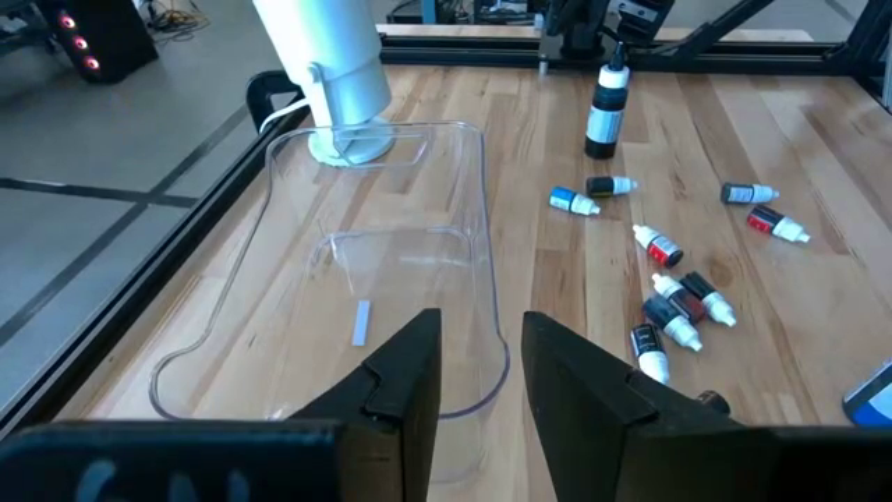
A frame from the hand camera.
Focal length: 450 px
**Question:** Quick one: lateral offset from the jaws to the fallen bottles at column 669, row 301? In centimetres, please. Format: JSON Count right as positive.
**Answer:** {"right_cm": 15.6}

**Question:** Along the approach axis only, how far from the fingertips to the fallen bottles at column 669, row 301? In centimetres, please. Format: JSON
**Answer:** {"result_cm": 21.2}

